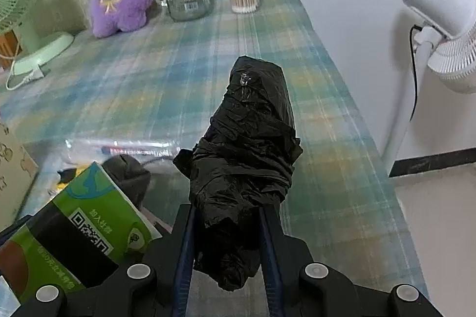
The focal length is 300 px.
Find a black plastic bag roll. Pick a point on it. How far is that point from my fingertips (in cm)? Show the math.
Where the fingertips would meet: at (228, 221), depth ≈ 12.9 cm
Black plastic bag roll: at (240, 167), depth ≈ 12.3 cm
Ahead = object depth - fingertip depth = 12.3 - 12.9 = -0.6 cm
Right of the fingertips ≈ 0.5 cm
Down from the fingertips ≈ -2.5 cm
Straight-line distance = sqrt(ahead^2 + right^2 + down^2) = sqrt((-0.6)^2 + 0.5^2 + (-2.5)^2) = 2.6 cm
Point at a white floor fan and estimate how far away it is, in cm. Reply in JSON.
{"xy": [473, 34], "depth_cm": 39.3}
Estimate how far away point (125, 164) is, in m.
0.19
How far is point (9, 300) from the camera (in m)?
0.17
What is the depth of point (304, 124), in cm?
27.2
